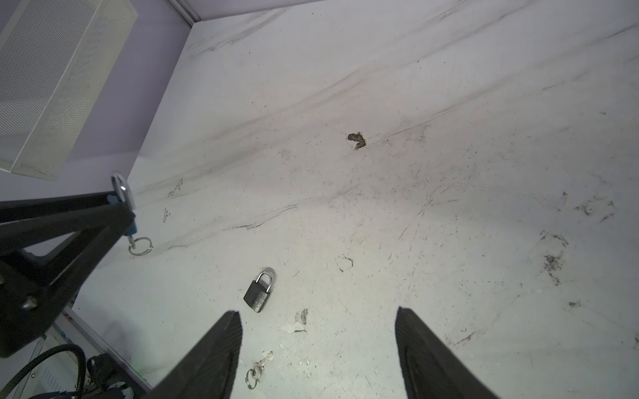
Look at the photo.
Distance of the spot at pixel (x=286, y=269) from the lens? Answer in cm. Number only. 32.6
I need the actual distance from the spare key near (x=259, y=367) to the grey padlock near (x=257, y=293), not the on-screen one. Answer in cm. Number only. 8.9
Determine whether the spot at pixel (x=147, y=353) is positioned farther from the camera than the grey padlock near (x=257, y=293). yes
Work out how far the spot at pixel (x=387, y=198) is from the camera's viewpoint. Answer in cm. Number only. 30.1
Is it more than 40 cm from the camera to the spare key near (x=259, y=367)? no
